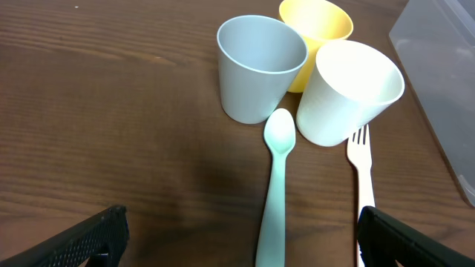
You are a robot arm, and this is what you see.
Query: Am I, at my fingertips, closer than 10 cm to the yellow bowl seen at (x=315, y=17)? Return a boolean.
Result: False
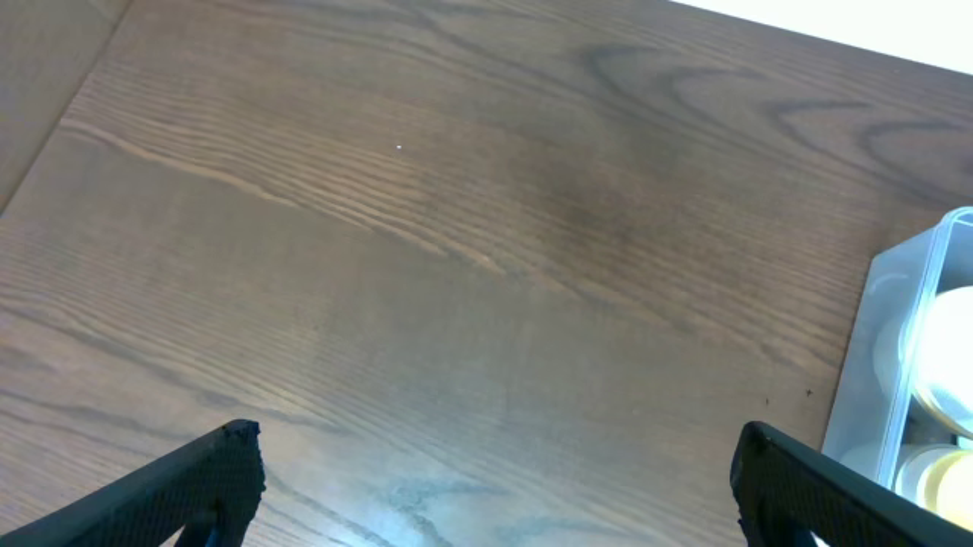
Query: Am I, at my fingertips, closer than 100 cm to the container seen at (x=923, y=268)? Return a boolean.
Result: True
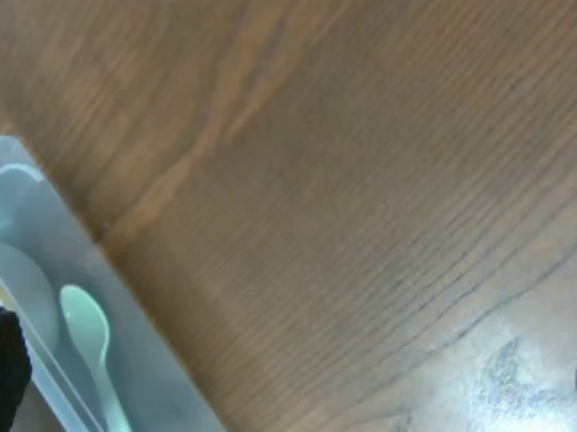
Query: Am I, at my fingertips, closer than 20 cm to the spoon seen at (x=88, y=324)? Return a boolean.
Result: False
